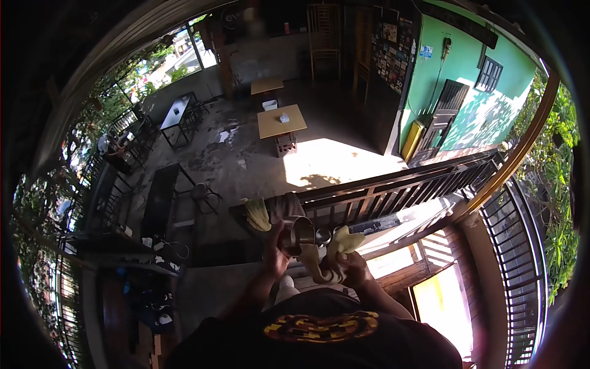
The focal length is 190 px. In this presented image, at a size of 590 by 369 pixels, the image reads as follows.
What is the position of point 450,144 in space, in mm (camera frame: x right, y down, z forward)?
(2754, -778, 2474)

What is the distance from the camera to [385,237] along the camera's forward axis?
5.138ft

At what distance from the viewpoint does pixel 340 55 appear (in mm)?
2768

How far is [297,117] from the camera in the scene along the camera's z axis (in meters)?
2.329

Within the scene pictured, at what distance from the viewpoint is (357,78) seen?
2.660 metres

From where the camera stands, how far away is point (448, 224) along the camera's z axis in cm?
137.8

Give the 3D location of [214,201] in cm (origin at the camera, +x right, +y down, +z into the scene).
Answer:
(-109.5, 18.1, 237.7)

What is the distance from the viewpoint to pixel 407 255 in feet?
4.454

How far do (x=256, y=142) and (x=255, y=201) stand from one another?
2.382 metres

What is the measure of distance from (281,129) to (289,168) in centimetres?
60.9

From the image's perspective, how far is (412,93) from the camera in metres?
1.661

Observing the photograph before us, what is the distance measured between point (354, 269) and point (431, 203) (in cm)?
132.2

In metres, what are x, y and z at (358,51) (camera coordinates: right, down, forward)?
(0.926, -2.016, 2.148)

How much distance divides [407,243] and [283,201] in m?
1.322

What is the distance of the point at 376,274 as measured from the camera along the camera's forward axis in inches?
50.78

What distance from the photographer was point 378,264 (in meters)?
1.336
